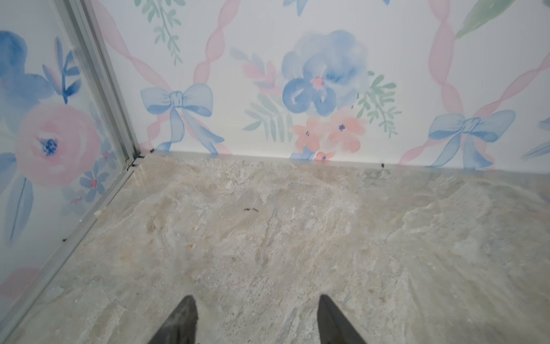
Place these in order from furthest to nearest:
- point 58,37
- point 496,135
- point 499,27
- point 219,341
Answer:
point 496,135 > point 499,27 > point 58,37 > point 219,341

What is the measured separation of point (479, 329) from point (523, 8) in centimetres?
41.6

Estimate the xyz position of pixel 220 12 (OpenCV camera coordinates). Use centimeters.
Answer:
(-8.8, -23.5, 35.3)

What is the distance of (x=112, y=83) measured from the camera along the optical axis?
1.304ft

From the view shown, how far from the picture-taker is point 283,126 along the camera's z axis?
459mm

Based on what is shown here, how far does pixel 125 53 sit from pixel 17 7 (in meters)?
0.13

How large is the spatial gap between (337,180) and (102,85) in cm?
45.9

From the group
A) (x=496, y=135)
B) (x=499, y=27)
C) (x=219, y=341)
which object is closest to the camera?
(x=219, y=341)

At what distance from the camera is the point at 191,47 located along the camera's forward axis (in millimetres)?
379

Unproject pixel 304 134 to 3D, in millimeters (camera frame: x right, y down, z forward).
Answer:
(58, -72, 469)

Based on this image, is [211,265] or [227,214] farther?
[227,214]

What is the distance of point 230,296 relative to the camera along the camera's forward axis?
258 millimetres

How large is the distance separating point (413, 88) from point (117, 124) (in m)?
0.56

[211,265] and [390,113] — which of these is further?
[390,113]

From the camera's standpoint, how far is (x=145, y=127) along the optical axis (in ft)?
1.51

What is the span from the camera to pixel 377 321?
0.25 metres

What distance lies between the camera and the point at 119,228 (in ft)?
1.03

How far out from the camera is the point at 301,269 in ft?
0.95

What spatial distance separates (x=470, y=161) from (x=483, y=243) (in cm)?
22.2

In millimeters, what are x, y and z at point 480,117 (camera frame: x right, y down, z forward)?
(378, -94, 453)

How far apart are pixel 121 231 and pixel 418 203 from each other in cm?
47.2

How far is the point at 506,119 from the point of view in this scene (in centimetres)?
45.5

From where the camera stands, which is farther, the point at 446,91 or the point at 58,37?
the point at 446,91
